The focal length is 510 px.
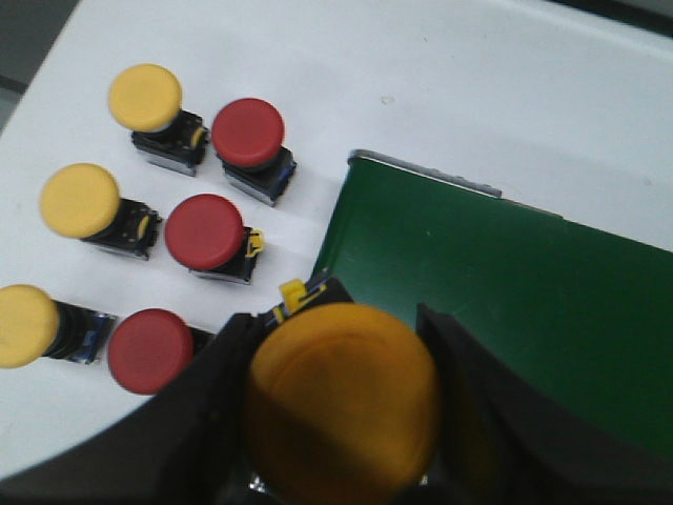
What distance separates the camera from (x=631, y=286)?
0.254 m

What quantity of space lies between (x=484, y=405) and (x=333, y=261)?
17.4 cm

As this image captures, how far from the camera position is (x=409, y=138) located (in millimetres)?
344

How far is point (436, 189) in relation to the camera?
264 mm

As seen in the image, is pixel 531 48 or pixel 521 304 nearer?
pixel 521 304

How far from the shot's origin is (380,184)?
0.264 metres

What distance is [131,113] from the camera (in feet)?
0.867

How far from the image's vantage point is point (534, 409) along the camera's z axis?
79mm

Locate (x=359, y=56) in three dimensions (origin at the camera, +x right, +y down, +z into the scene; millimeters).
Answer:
(15, -120, 360)

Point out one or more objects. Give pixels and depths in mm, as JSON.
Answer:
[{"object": "yellow button", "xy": [344, 395], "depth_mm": 95}]

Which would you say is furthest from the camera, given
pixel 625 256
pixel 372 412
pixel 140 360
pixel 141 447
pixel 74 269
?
pixel 74 269

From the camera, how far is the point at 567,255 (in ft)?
0.845

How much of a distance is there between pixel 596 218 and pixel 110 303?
1.005ft

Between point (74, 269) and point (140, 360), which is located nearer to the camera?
point (140, 360)

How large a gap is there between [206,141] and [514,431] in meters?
0.298

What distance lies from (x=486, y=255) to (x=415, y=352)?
0.167 metres

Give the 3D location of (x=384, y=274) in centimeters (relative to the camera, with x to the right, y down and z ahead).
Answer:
(2.3, 2.2, 25.3)

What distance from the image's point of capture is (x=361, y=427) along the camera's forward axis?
0.094m
